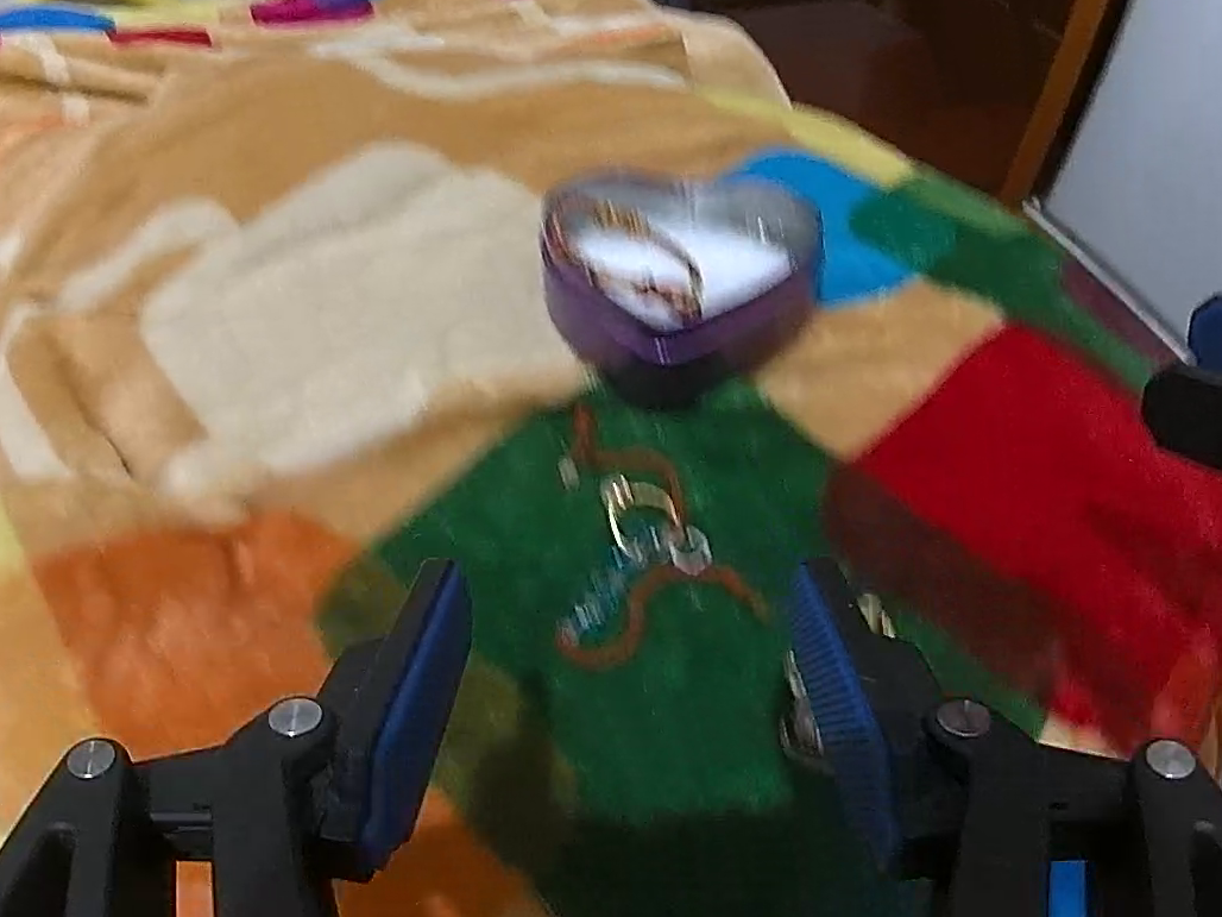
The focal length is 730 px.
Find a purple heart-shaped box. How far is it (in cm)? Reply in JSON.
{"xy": [660, 369], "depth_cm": 21.9}
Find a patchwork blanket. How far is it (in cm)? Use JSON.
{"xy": [203, 341], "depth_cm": 24.7}
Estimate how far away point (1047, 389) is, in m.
0.235
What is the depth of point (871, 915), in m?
0.127
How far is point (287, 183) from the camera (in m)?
0.296
